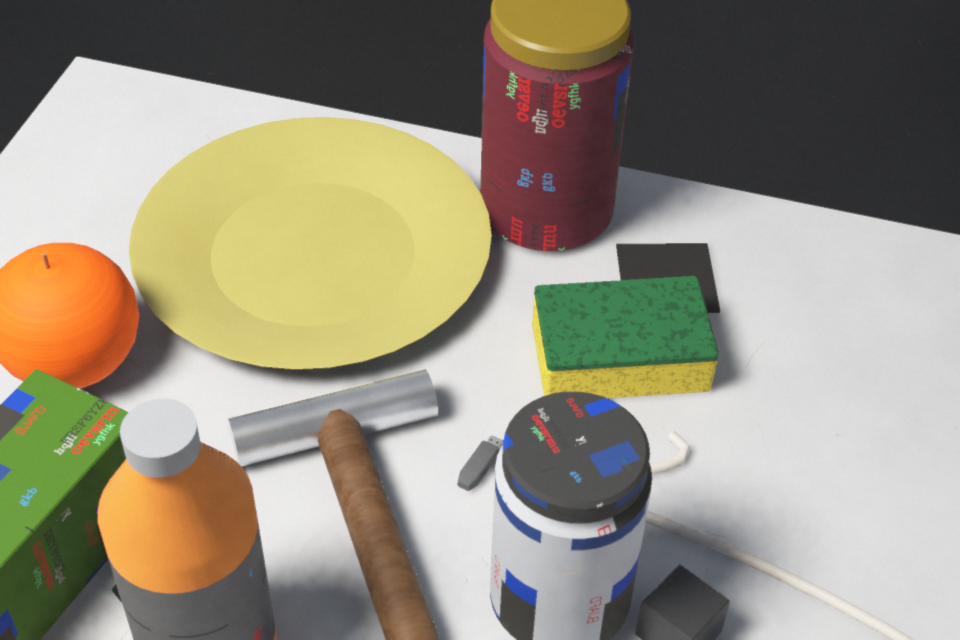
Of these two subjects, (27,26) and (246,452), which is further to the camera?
(27,26)

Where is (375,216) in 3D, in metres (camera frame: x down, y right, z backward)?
(-0.064, -0.065, -0.907)

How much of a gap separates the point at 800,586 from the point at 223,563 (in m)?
0.297

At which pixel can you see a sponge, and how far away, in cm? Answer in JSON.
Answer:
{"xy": [624, 337], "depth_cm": 80.3}

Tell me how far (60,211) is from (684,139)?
1444mm

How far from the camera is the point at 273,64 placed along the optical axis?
2324 millimetres

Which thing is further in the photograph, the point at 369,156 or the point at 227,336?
the point at 369,156

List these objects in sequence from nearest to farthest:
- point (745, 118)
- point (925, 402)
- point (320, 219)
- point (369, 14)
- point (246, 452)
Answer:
point (246, 452), point (925, 402), point (320, 219), point (745, 118), point (369, 14)

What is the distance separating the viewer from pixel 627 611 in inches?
27.91

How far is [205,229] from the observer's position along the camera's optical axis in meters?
0.893

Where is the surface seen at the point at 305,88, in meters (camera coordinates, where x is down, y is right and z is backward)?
(-0.363, -0.274, -2.285)

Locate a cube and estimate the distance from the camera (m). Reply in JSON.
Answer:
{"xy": [682, 609], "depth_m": 0.691}

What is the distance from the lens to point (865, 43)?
7.849 ft

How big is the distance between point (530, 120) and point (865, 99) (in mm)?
1605

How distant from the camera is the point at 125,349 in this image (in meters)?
0.794

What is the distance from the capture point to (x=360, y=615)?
72.0 centimetres

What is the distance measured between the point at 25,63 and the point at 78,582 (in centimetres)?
176.2

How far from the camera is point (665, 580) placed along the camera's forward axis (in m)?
0.701

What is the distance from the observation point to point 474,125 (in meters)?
2.232
